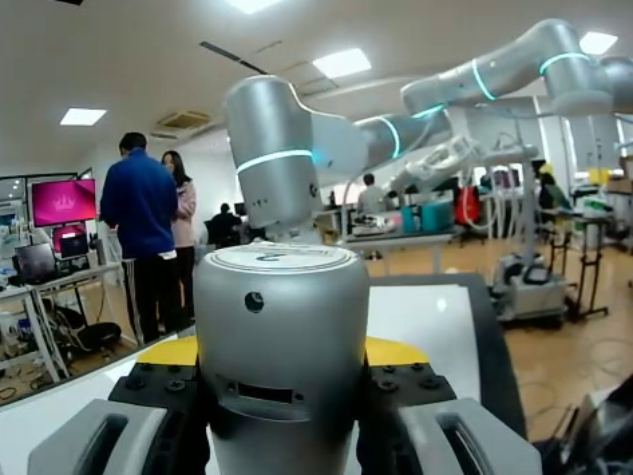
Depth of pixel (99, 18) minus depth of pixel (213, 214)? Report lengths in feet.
I'd say -15.5 ft.
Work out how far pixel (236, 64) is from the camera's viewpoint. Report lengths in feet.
Close to 8.6 ft.
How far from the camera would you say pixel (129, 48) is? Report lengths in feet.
Its depth is about 5.6 ft.
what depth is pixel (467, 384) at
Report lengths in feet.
About 1.0 ft.
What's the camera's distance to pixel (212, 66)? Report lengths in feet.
8.3 ft, roughly.
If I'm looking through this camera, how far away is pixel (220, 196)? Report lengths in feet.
Close to 19.6 ft.
